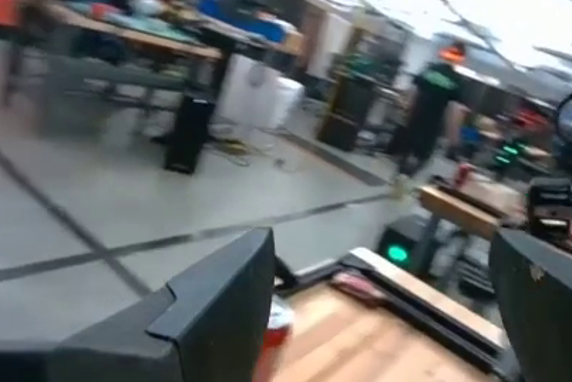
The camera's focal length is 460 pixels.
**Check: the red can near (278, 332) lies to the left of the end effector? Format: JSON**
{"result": true}

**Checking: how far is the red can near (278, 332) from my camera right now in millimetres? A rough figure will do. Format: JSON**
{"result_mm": 431}

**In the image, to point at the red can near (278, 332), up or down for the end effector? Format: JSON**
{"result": "down"}

